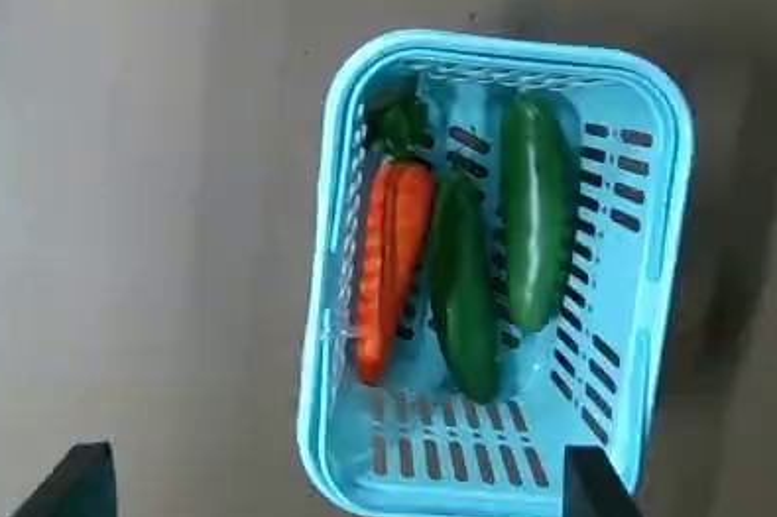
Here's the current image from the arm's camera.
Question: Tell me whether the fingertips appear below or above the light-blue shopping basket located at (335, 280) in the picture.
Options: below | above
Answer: below

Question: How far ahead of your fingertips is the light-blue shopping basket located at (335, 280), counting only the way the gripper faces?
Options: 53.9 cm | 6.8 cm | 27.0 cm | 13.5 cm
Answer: 27.0 cm

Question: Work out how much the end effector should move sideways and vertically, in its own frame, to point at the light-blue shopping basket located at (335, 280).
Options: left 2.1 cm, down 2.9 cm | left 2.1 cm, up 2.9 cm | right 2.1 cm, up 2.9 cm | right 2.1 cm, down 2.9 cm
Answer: left 2.1 cm, down 2.9 cm

